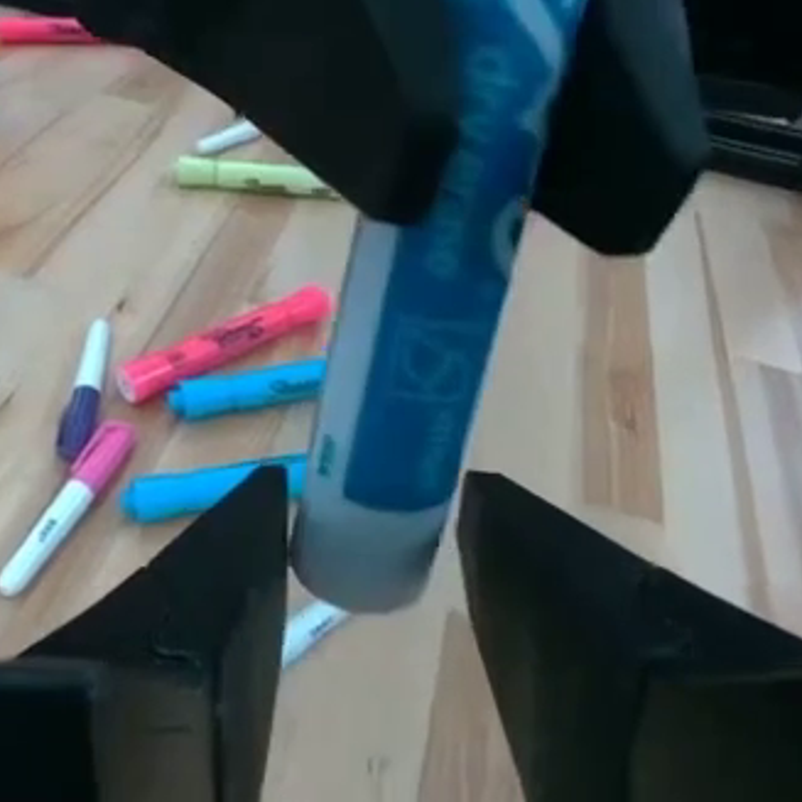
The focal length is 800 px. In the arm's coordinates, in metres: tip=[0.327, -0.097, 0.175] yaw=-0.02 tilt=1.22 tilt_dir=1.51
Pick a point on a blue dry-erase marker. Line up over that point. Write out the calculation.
Blue dry-erase marker: at (425, 290)
Spot straight below the gripper: (380, 506)
Offset right in the picture ≈ -0.003 m
Offset up in the picture ≈ -0.004 m
Picture right, in the arm's axes = (cos(yaw), sin(yaw)) = (cos(-0.02), sin(-0.02)) = (1.000, -0.020)
Picture up, in the arm's axes = (-sin(yaw), cos(yaw)) = (0.020, 1.000)
Move = offset right × picture right + offset up × picture up = -0.003 × (1.000, -0.020) + (-0.004) × (0.020, 1.000) = (-0.003, -0.004) m
Goal = tip + move = (0.327, -0.097) + (-0.003, -0.004) = (0.324, -0.101) m
Distance to move = √((-0.003)² + (-0.004)²) = 0.005 m
Already lined up (within 0.02 m)? 0.005 < 0.02, so yes
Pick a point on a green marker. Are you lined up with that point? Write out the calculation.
Green marker: at (199, 172)
Spot straight below the gripper: (380, 506)
Offset right in the picture ≈ -0.064 m
Offset up in the picture ≈ 0.391 m
Picture right, in the arm's axes = (cos(yaw), sin(yaw)) = (cos(-0.02), sin(-0.02)) = (1.000, -0.020)
Picture up, in the arm's axes = (-sin(yaw), cos(yaw)) = (0.020, 1.000)
Move = offset right × picture right + offset up × picture up = -0.064 × (1.000, -0.020) + 0.391 × (0.020, 1.000) = (-0.056, 0.392) m
Goal = tip + move = (0.327, -0.097) + (-0.056, 0.392) = (0.271, 0.295) m
Distance to move = √((-0.056)² + 0.392²) = 0.396 m
Lined up (within 0.02 m)? 0.396 ≥ 0.02, so no
